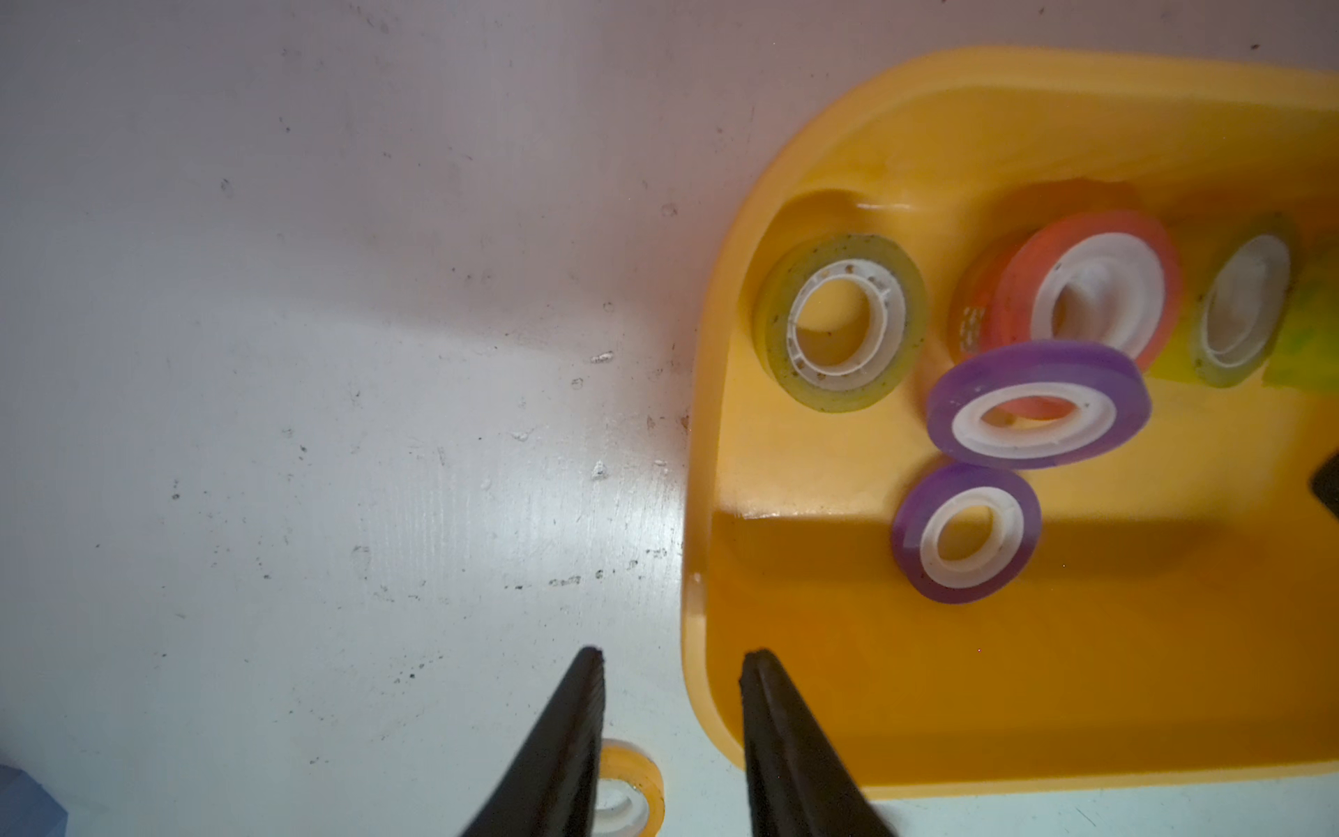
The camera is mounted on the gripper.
What's the actual width across the yellow-green roll at pixel (830, 385)?
Options: 6 inches | 3 inches | 2 inches
-> 2 inches
Estimate the distance that separates the slim purple roll at pixel (1085, 373) and the yellow-green roll at pixel (830, 385).
Options: 3 inches | 7 inches | 4 inches | 2 inches
-> 3 inches
How far is the slim purple roll at pixel (1085, 373) from me, looking through this camera?
Options: 3 inches | 1 inch | 5 inches
-> 5 inches
